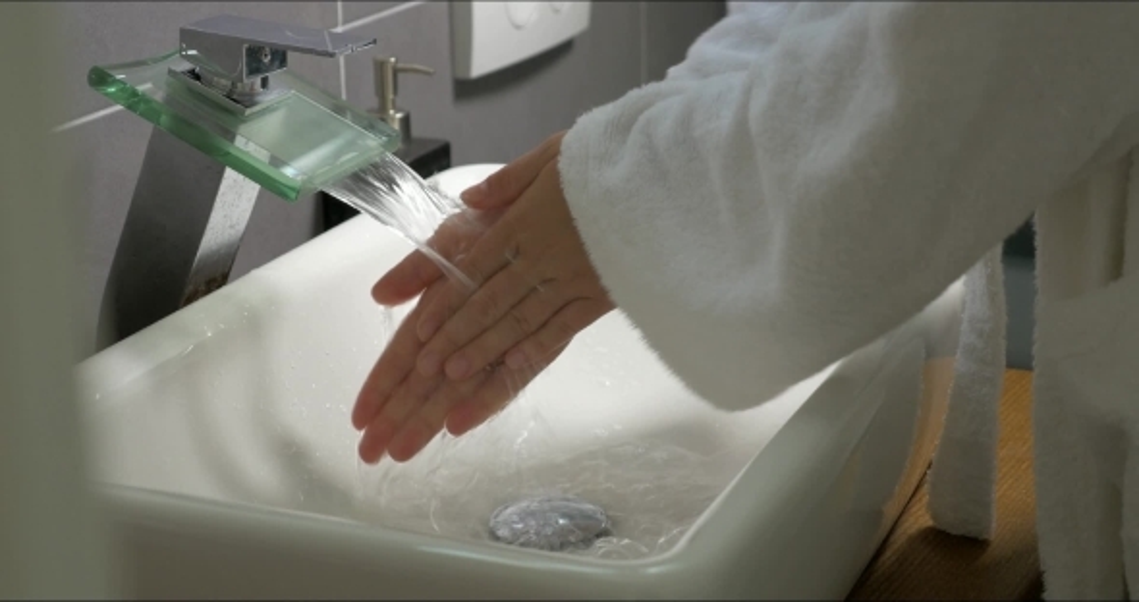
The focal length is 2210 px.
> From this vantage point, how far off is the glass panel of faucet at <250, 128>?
The camera is 1136 mm from the glass panel of faucet at <250, 128>.
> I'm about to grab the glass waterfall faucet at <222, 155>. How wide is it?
Looks like 124 mm.
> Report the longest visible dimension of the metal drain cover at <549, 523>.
It's about 64 mm long.
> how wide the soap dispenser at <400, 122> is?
Looks like 60 mm.
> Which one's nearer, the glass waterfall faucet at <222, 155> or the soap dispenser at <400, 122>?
The glass waterfall faucet is nearer.
